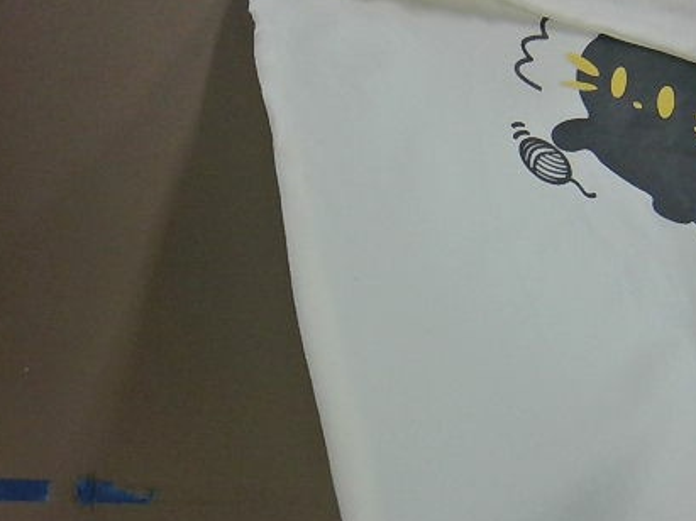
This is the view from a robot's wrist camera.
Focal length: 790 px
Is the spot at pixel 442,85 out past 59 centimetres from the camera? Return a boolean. false
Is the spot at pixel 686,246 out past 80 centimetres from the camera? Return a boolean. false
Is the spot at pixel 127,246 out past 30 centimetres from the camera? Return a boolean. true
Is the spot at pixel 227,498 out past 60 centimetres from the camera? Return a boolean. false
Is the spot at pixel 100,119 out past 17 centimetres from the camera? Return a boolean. true
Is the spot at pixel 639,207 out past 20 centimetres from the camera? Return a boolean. true
